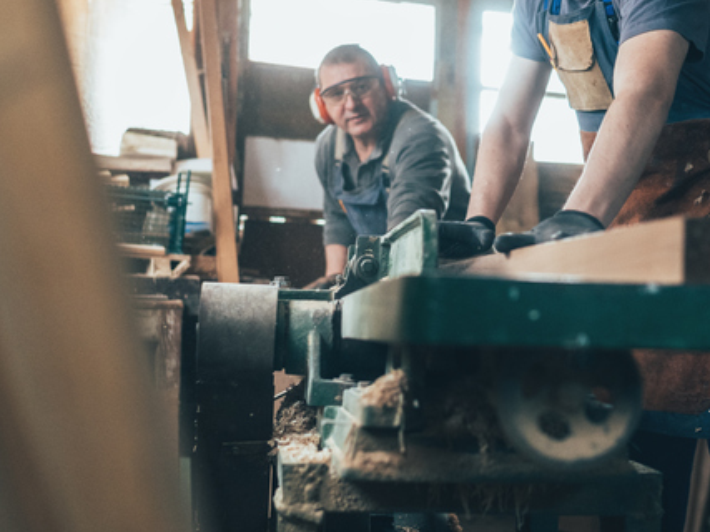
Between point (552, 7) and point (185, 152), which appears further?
point (185, 152)

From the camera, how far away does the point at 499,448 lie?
87 centimetres

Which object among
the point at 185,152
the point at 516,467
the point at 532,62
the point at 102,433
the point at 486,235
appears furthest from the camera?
the point at 185,152

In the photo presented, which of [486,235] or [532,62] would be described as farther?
[532,62]

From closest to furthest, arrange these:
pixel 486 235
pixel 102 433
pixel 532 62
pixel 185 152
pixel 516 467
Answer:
1. pixel 102 433
2. pixel 516 467
3. pixel 486 235
4. pixel 532 62
5. pixel 185 152

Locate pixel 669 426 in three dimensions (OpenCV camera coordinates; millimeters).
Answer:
(566, 289, 1405)

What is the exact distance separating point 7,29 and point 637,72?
1.06 meters

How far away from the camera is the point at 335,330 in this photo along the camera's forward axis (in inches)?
50.2

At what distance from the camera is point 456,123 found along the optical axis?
4.57 meters

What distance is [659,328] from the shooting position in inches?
25.4

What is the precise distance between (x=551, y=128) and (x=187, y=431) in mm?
3736

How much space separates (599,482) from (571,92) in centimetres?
98

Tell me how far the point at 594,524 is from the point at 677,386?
2.67 meters

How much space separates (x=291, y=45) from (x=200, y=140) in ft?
2.56

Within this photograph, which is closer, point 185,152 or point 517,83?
point 517,83

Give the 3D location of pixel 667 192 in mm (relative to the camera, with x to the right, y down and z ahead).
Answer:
(578, -136, 1415)

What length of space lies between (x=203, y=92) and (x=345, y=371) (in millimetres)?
3325

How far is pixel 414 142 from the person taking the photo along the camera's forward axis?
2980mm

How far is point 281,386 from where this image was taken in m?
3.34

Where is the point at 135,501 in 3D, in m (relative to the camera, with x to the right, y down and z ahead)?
(-0.10, 0.11, 0.39)

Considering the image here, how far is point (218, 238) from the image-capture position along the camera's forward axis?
4.01 meters

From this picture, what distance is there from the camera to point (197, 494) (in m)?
1.35

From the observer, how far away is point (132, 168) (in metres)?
4.22
